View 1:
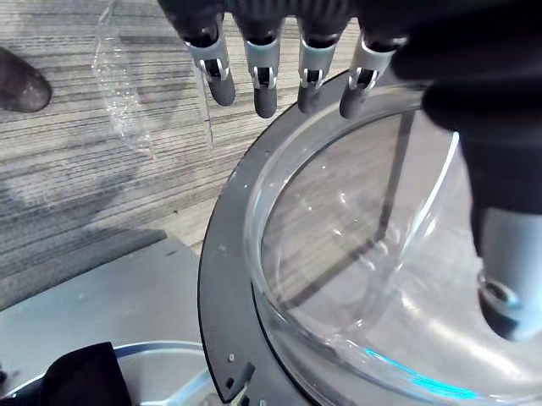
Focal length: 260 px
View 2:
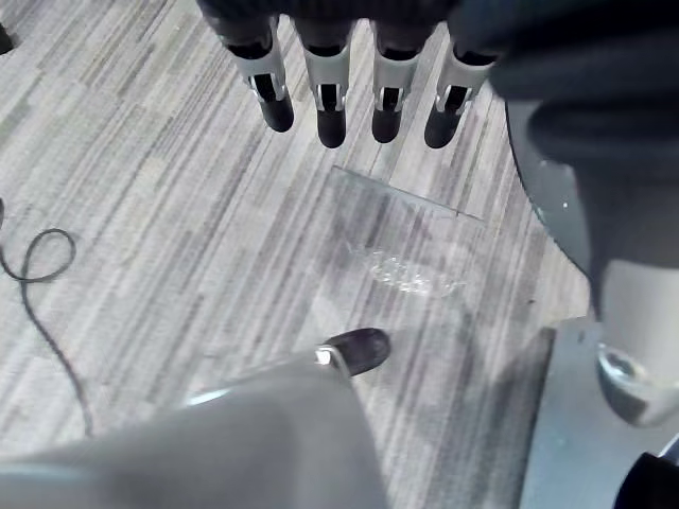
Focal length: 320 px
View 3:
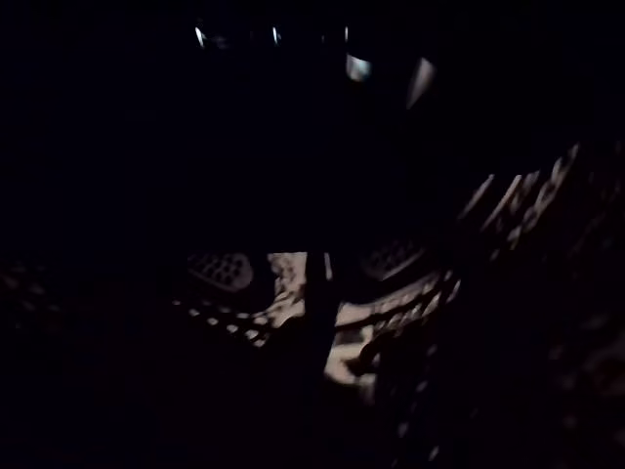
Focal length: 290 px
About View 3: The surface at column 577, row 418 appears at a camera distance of 7.2 cm.
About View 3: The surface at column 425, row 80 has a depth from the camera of 19.3 cm.
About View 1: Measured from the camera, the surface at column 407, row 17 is 5.1 cm away.
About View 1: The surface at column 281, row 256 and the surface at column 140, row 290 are 29.8 cm apart.
